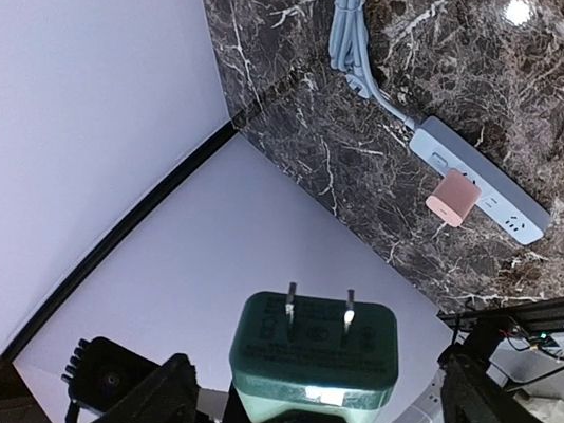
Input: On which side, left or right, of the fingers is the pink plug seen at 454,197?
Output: right
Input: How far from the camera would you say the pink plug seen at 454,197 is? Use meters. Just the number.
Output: 0.342
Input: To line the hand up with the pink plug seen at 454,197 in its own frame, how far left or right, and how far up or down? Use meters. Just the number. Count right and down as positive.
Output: [0.132, 0.064]
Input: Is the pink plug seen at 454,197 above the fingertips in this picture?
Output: yes
